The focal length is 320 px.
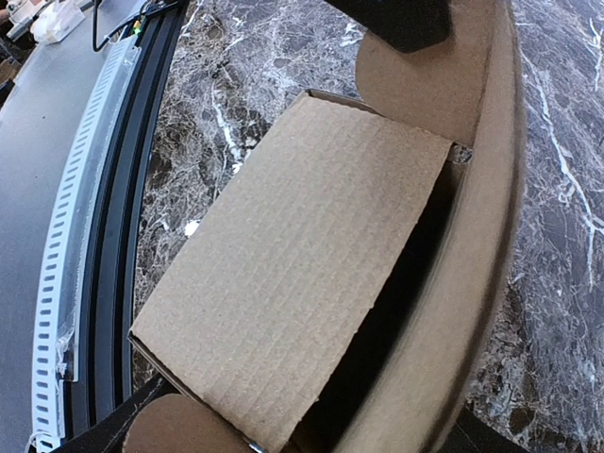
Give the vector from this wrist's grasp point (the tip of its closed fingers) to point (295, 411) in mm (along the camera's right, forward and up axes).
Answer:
(0, -27, 9)

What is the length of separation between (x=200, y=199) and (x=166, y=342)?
162mm

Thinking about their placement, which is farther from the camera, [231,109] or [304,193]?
[231,109]

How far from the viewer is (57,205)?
0.904 ft

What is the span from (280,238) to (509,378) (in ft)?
0.52

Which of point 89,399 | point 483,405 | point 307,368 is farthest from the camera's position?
point 89,399

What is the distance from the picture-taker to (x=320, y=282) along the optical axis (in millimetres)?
80

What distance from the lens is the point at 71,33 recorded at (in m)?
0.52

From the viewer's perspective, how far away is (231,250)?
9.1 cm

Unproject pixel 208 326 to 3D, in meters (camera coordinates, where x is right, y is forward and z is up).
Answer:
(-0.023, 0.082, -0.027)

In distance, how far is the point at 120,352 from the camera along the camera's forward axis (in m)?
0.20

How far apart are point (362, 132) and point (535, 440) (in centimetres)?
19.1

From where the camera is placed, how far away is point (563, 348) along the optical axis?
0.442ft

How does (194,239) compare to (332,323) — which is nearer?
(332,323)

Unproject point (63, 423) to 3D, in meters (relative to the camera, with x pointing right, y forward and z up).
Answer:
(-0.186, 0.182, -0.159)

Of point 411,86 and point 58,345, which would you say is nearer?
point 411,86

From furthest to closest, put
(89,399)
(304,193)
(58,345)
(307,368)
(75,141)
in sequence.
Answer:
(75,141), (58,345), (89,399), (304,193), (307,368)

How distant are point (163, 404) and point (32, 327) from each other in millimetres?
271

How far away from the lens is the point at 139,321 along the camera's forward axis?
89 millimetres

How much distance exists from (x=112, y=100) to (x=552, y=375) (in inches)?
18.66

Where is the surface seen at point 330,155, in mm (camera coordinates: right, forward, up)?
(11, 96, 22)

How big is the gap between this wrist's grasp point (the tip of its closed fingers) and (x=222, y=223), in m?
0.06

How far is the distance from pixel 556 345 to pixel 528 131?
0.506ft

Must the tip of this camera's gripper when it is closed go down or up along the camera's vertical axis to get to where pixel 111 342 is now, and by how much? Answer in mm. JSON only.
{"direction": "down", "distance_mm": 33}

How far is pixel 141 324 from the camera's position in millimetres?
88

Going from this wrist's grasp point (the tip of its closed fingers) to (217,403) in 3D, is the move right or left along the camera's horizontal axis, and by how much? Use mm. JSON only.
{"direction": "left", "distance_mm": 20}

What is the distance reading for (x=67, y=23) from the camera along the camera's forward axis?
0.51 m
